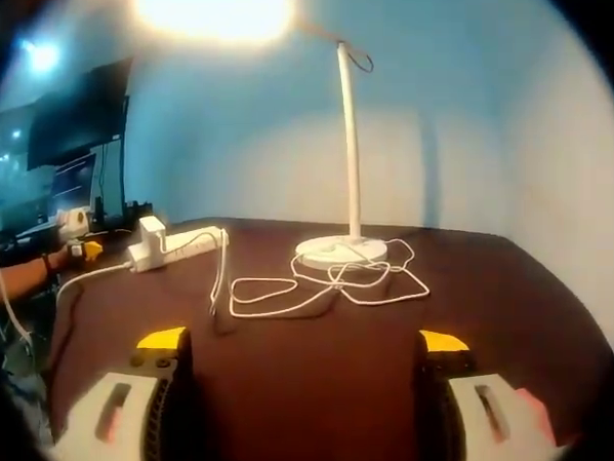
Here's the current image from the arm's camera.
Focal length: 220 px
**Question:** What's the depth to the slim white desk lamp at <351, 152> (metres)? Leave out the unit.
**Answer:** 0.327

**Question:** How far is the slim white desk lamp at <351, 152> located from the dark brown counter at <312, 367> (metres)? Leave out the unit.
**Answer:** 0.305

**Question:** What's the depth of point <469, 130> in this frame (metres)? Leave out the unit.
**Answer:** 0.404

**Question:** Depth estimate for the dark brown counter at <312, 367>, please. In metres, please. Leave out the unit.
**Answer:** 0.119

**Question:** In three-dimensional space, how far apart are point <479, 284> and point <469, 130> (metres)? Leave out the unit.
**Answer:** 0.446

